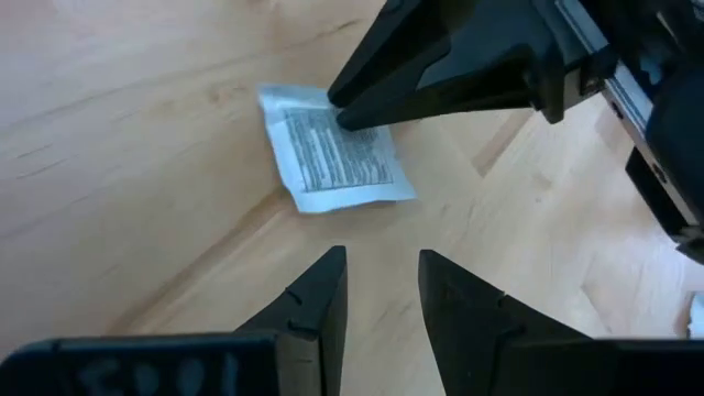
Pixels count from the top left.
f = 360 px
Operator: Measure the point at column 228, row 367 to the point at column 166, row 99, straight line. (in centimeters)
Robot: 10.4
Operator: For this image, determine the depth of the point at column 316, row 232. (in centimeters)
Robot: 12.8
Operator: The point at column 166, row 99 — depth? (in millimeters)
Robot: 114
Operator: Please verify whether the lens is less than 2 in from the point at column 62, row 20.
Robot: No
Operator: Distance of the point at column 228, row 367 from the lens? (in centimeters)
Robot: 3.6
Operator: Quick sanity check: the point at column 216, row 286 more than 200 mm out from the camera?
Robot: No
